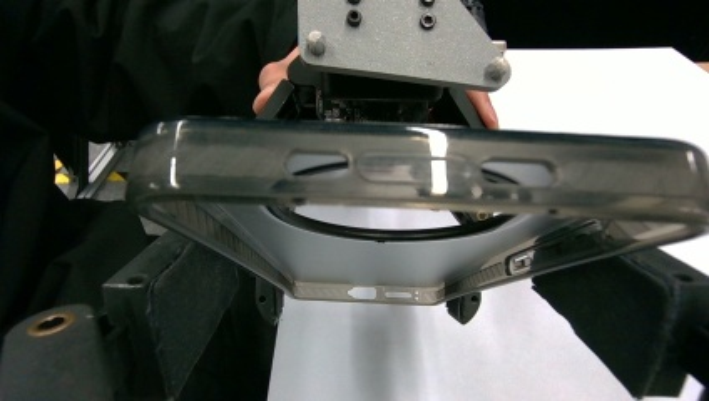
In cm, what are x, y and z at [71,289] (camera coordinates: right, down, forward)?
(-19.0, 6.0, 24.2)

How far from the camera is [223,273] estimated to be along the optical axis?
0.092m

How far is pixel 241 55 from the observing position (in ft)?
0.869

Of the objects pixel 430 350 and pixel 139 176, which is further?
pixel 430 350

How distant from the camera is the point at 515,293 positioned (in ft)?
0.806

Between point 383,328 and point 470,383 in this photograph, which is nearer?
point 470,383

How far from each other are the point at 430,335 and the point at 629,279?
172 mm

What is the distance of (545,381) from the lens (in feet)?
0.675

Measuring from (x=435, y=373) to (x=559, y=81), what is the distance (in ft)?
1.342

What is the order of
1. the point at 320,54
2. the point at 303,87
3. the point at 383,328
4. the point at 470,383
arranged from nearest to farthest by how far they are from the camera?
the point at 320,54, the point at 303,87, the point at 470,383, the point at 383,328

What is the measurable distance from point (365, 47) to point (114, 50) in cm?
26.0

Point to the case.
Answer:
[402,167]

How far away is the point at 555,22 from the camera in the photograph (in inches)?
40.27

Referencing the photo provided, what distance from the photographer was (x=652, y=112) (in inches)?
15.85

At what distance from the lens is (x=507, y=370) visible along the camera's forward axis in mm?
211

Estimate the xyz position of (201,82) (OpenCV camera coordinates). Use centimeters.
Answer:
(-11.5, -8.9, 27.3)

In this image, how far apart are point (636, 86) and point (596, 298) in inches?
19.68

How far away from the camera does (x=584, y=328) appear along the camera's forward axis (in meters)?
0.081
